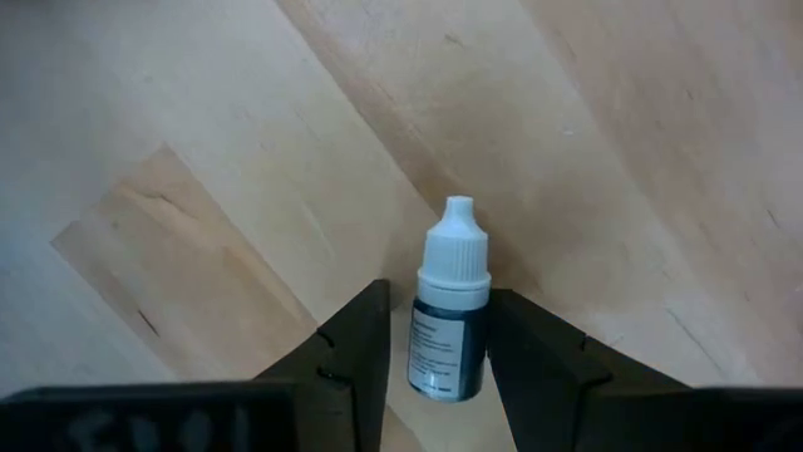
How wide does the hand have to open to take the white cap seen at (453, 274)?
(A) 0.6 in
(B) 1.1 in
A
